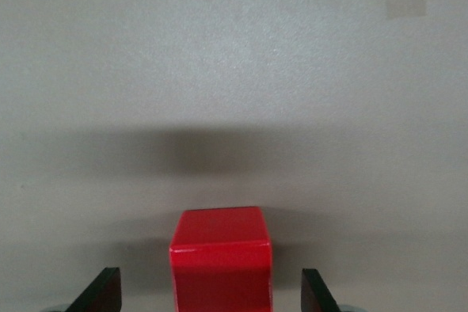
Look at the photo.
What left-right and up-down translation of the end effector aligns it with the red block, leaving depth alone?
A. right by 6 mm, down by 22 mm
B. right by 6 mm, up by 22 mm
B
